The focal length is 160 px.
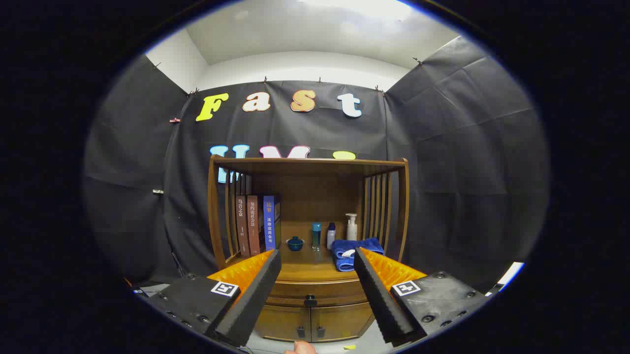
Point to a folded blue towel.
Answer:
(352, 255)

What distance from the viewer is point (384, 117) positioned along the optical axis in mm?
1212

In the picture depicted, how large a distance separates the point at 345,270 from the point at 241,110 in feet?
4.492

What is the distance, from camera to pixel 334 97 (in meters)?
1.183

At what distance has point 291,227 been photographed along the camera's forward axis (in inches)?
27.62

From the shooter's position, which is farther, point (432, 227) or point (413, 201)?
point (413, 201)

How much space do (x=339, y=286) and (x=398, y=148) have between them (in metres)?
1.131

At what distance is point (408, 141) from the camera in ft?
3.340

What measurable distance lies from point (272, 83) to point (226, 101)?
0.444 m

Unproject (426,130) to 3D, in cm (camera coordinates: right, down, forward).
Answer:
(70.2, -39.6, 82.2)

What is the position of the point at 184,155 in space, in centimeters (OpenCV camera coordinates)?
(-108.5, -26.0, 94.8)

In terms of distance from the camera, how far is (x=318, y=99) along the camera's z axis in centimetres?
116.2

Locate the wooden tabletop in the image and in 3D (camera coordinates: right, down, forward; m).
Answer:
(307,269), at (-0.035, 0.314, 0.444)

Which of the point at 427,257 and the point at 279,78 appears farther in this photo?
the point at 279,78

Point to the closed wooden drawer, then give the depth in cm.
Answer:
(315, 290), 35.5 cm

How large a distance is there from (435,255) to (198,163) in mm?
1753

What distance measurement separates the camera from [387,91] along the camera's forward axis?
1.187 metres

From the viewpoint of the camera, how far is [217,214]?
15.03 inches

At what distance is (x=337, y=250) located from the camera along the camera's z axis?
1.531ft

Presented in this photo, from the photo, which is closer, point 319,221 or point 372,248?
point 372,248
